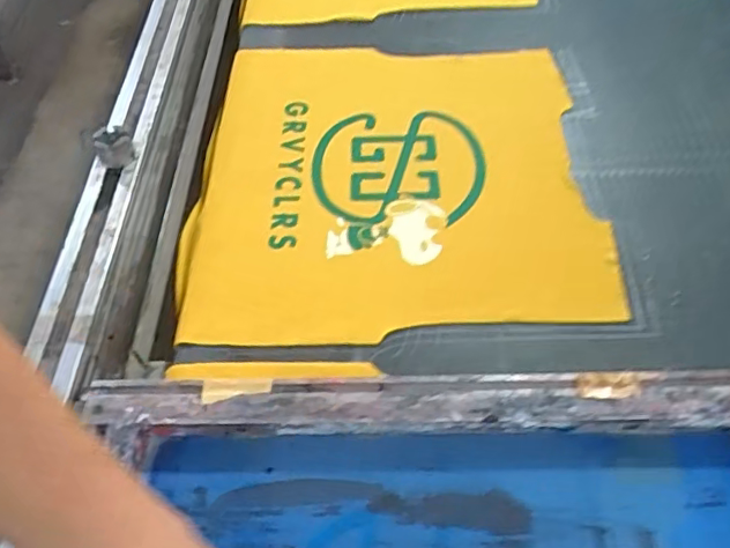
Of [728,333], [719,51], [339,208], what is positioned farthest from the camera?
[719,51]

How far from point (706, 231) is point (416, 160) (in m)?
0.306

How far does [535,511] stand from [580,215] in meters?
0.320

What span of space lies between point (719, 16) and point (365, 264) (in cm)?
65.6

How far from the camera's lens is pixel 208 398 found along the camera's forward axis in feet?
1.691

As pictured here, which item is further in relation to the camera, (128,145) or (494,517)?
(128,145)

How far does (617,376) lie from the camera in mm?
518

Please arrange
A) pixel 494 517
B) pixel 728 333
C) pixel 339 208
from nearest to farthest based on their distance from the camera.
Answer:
1. pixel 494 517
2. pixel 728 333
3. pixel 339 208

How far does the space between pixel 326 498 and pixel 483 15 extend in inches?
29.14

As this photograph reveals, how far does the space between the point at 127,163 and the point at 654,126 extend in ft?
1.915

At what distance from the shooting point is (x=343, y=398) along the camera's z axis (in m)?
0.513

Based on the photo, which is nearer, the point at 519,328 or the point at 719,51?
the point at 519,328

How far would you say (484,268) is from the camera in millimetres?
621

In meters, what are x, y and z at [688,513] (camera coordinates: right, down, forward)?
(0.239, 0.177, 0.479)

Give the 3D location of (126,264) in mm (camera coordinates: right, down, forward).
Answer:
(-232, -10, 621)

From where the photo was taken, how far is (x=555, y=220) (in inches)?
26.05

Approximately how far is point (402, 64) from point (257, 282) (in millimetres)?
387

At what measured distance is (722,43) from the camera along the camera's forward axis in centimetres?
86.2

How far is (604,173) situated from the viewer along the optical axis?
710mm

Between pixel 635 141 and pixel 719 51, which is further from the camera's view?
pixel 719 51

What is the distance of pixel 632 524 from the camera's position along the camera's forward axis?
0.476 m

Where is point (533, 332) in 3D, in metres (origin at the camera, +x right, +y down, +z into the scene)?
(0.151, 0.052, 0.580)

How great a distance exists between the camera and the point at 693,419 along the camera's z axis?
1.652 ft
